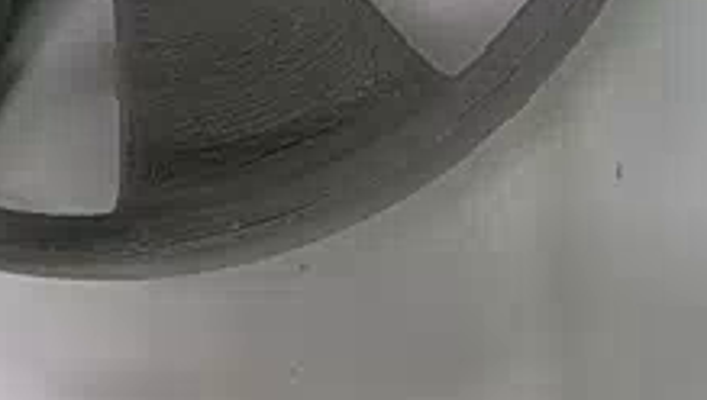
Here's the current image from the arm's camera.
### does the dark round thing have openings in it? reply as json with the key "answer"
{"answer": "yes"}

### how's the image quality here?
blurry and blocky

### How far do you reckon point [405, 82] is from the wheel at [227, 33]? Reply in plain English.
Somewhere around 5.0 cm.

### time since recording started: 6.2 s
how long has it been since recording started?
6.2 seconds

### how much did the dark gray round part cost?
i can't tell its price from a photo.

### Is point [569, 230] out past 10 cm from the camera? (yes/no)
yes

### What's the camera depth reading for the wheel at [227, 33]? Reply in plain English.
It's about 18.8 cm away.

